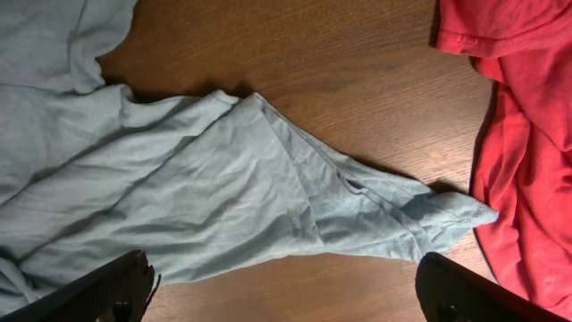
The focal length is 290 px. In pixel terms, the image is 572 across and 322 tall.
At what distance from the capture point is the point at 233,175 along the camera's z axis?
0.858 feet

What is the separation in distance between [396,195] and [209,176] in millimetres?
173

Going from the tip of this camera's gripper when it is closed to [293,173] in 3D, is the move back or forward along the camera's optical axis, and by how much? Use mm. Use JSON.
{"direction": "forward", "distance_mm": 165}

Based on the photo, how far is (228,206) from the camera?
0.269 meters

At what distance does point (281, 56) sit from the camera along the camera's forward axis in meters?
0.242

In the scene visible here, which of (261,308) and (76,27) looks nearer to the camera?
(76,27)

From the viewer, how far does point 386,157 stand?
0.265m

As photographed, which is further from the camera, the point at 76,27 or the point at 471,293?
the point at 76,27

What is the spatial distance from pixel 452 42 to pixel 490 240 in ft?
0.627

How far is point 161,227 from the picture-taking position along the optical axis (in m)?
0.283

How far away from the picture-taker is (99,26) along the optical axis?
23.6 cm

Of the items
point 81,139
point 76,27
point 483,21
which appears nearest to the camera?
point 483,21

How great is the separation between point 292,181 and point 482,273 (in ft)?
0.739

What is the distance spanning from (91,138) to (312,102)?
0.203 metres

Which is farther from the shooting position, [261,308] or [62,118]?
[261,308]

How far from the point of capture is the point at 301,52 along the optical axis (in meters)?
0.240

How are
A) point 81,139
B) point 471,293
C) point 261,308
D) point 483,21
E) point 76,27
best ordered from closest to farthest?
point 471,293 < point 483,21 < point 76,27 < point 81,139 < point 261,308

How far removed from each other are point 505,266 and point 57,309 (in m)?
0.361

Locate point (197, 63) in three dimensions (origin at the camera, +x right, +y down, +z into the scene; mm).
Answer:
(-73, -82, 246)

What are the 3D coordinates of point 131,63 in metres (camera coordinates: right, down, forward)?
(-0.131, -0.083, 0.248)

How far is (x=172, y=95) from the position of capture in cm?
25.5

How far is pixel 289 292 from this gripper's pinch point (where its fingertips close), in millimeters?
247

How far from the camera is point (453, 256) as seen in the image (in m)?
0.295

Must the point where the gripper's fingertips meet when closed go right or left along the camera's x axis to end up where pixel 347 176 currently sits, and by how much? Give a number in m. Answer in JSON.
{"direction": "right", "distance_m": 0.058}

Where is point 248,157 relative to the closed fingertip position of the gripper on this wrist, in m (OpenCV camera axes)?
(-0.031, -0.037, 0.159)

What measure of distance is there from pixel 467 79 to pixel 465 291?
0.226m

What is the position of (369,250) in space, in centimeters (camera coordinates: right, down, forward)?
(8.4, 8.8, 28.1)
